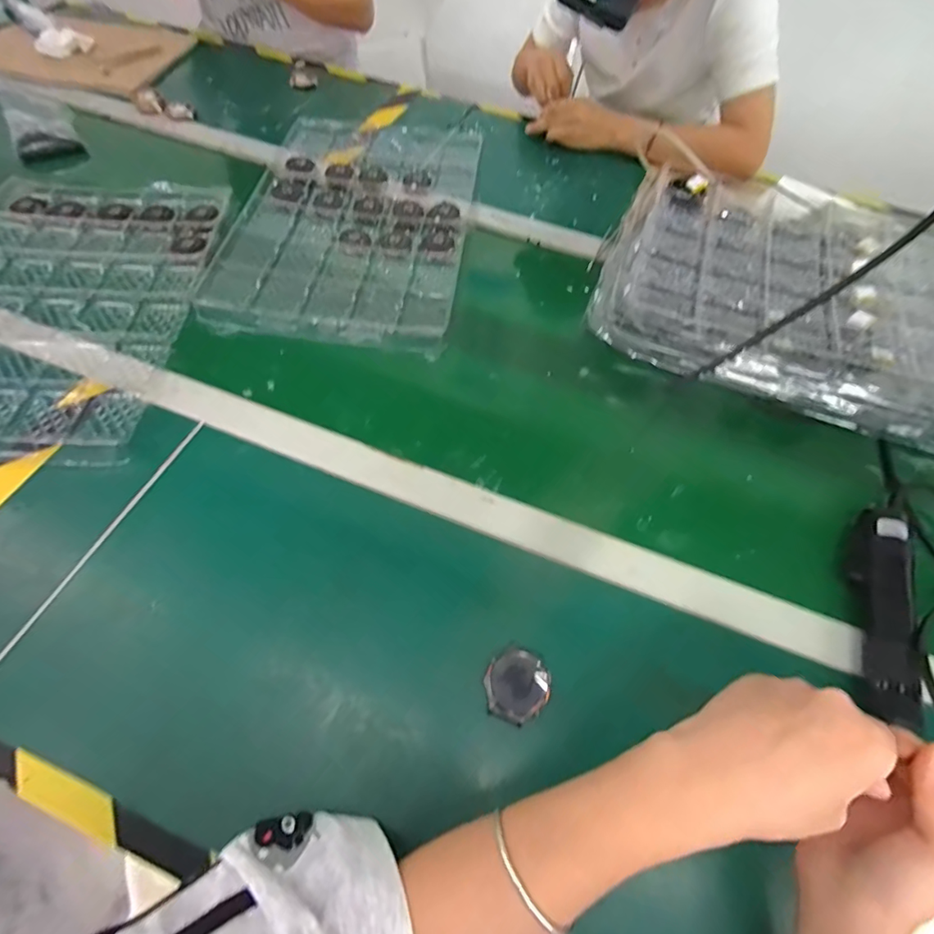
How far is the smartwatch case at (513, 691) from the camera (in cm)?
36.8
